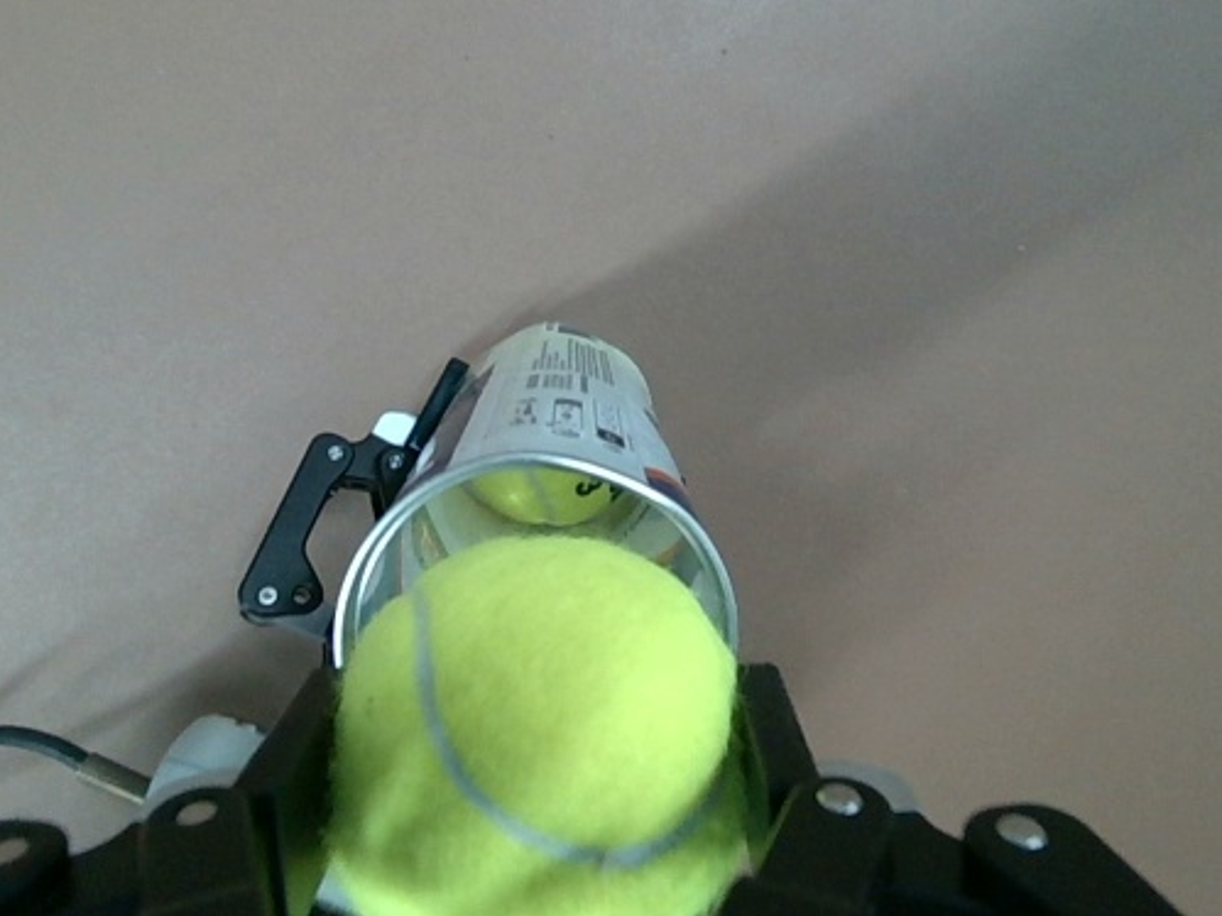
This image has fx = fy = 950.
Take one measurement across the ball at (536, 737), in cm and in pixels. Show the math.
True span ≈ 5.7 cm
Opposite edges: (336, 737), (735, 737)
Span in pixels = 735 − 336 = 399 px
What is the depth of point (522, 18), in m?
0.354
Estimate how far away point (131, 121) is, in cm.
35.5
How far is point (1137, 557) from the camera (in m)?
0.400
